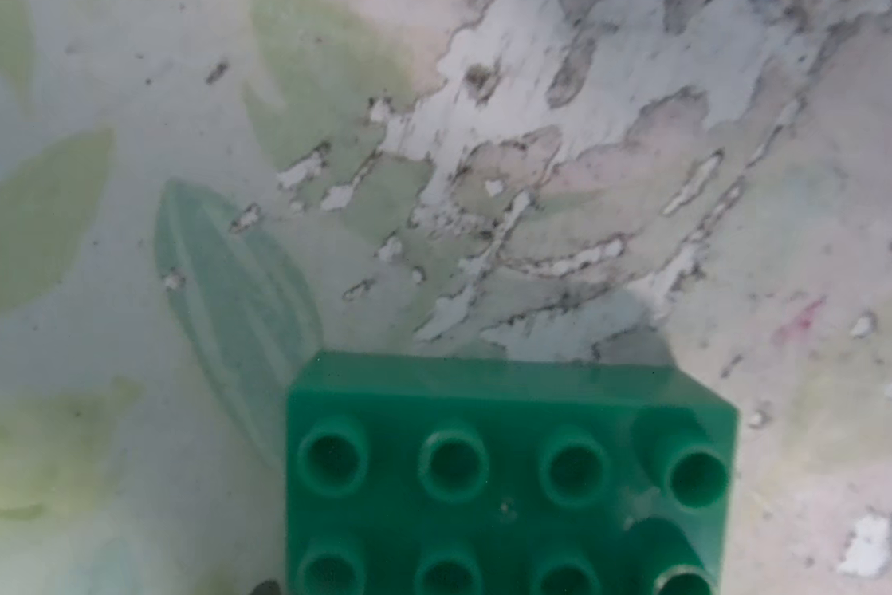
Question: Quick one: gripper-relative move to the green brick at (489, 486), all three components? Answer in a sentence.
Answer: Move 0.3 inches right, 1.2 inches up and 0.3 inches back.

